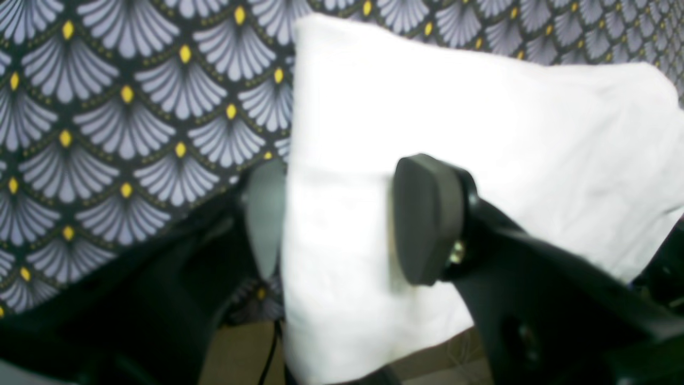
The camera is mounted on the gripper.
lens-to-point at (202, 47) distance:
134mm
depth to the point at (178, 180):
139mm
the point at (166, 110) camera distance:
132mm
